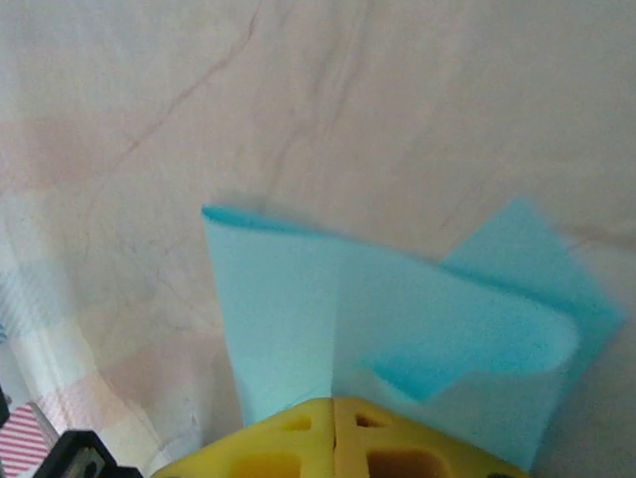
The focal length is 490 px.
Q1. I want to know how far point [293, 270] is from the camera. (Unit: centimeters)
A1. 9 cm

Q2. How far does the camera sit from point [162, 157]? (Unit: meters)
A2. 0.12 m

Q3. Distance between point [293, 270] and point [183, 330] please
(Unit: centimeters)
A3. 7 cm

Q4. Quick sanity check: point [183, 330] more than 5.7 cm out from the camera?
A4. yes

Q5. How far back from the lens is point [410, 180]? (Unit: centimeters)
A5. 6 cm

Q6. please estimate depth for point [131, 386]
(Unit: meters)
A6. 0.21 m

